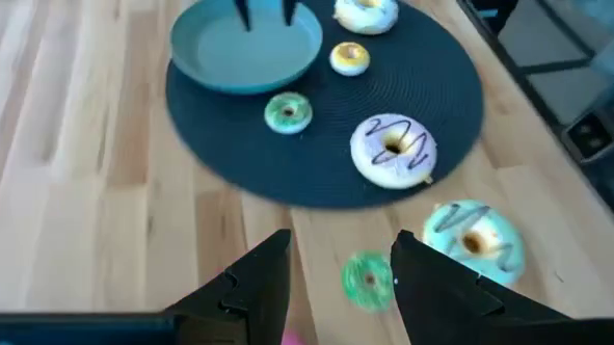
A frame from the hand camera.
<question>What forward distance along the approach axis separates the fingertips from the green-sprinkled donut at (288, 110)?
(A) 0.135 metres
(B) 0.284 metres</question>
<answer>(B)</answer>
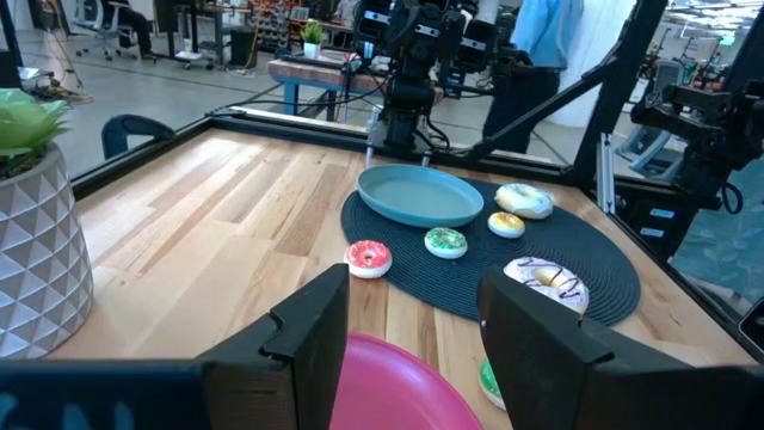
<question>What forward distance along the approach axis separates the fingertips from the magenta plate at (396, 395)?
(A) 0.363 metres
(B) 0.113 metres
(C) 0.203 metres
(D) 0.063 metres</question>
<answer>(B)</answer>
